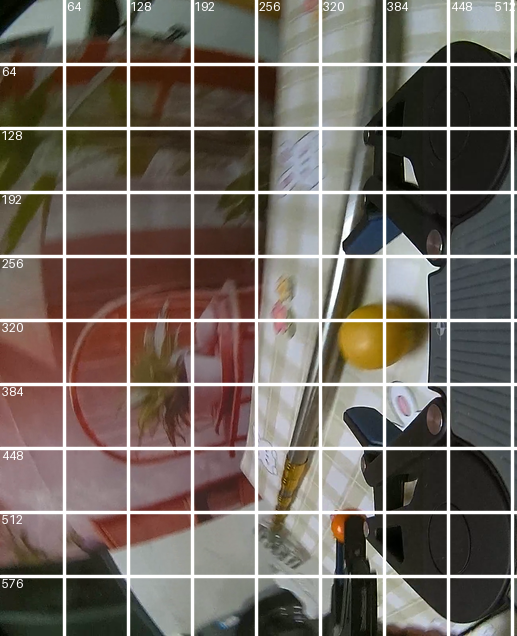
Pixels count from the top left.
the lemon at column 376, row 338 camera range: 229 mm.
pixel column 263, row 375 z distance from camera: 485 mm.
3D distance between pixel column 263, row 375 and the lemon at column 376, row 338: 284 mm.
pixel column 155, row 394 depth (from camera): 600 mm.
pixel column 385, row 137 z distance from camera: 70 mm.
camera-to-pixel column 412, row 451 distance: 64 mm.
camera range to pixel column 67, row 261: 415 mm.
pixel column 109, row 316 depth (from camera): 493 mm.
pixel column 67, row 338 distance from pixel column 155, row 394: 230 mm.
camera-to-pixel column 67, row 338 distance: 452 mm.
